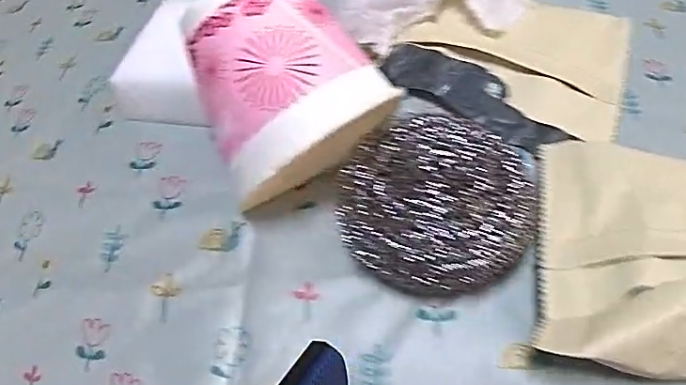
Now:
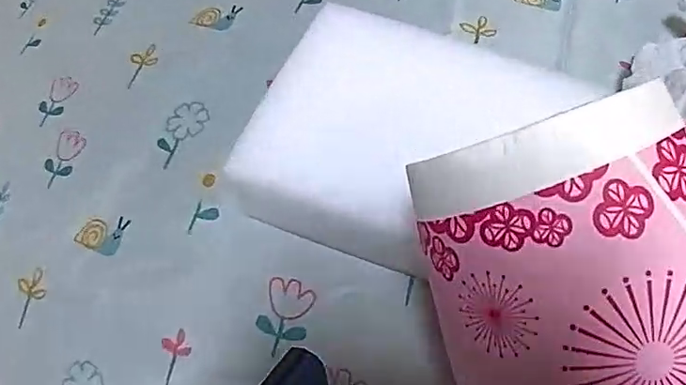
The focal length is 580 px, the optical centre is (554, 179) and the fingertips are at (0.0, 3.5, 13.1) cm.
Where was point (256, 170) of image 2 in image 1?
[124, 76]
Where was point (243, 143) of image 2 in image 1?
[118, 68]
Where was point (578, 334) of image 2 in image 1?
[237, 61]
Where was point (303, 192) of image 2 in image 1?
[150, 80]
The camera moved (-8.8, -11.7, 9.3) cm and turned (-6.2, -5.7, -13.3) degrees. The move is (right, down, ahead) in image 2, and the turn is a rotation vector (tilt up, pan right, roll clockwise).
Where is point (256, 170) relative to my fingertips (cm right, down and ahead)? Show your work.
Match in image 1: (124, 76)
Lens distortion: too large to triangulate
Estimated depth ~ 14.1 cm
Right of the camera ~ -8.0 cm
Down from the camera ~ -0.2 cm
Offset = (right, down, depth) - fingertips = (-8.0, -0.2, 14.1) - (0.0, 3.5, 13.1) = (-8.0, -3.7, 1.0) cm
Would closing now pinch that exact spot? no
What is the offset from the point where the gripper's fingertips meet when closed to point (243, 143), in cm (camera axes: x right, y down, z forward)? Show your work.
Match in image 1: (118, 68)
Lens distortion: too large to triangulate
Estimated depth ~ 14.3 cm
Right of the camera ~ -8.5 cm
Down from the camera ~ -1.0 cm
Offset = (right, down, depth) - fingertips = (-8.5, -1.0, 14.3) - (0.0, 3.5, 13.1) = (-8.5, -4.5, 1.2) cm
Would closing now pinch that exact spot? no
